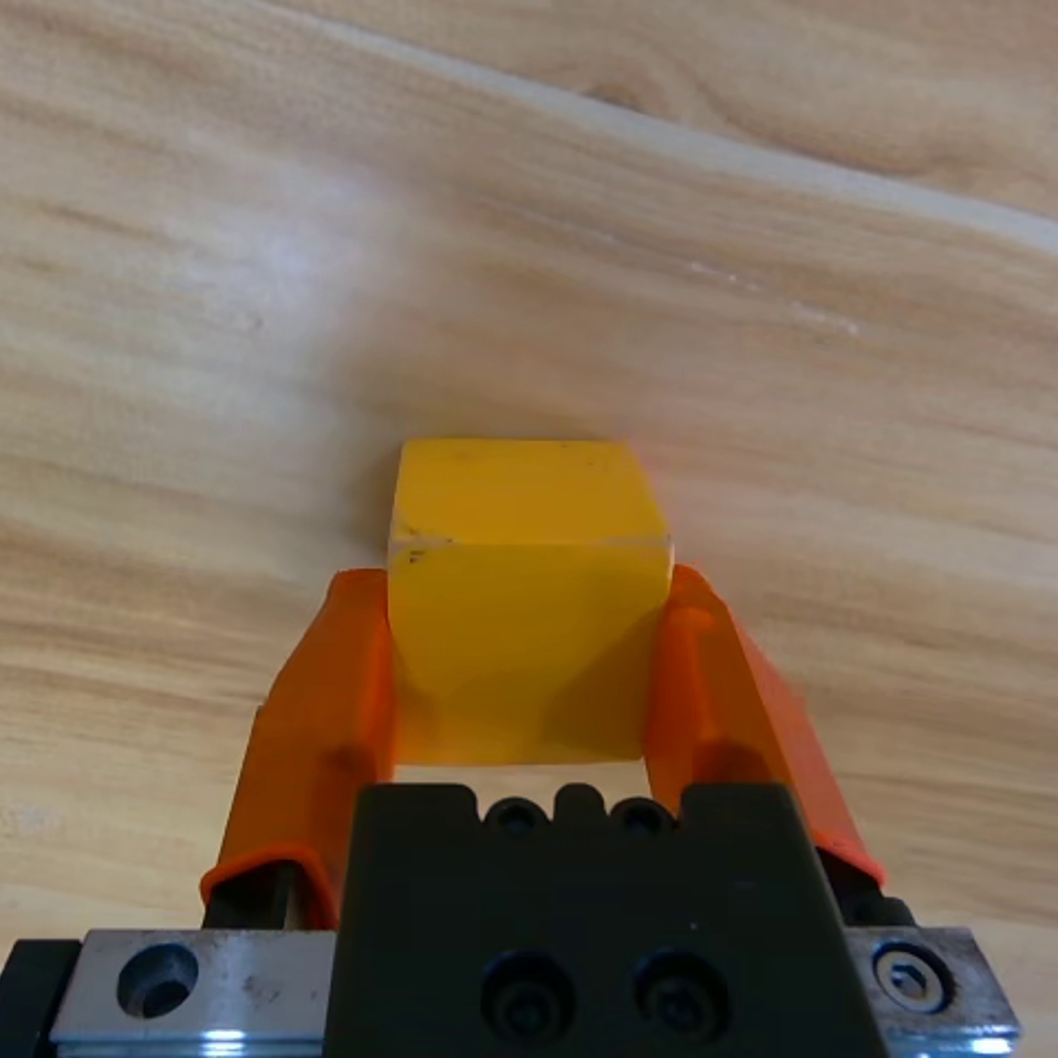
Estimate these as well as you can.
Could you estimate how far the yellow cube is from the camera? (in cm) About 11.9 cm
width of the yellow cube? (in cm) About 3.9 cm
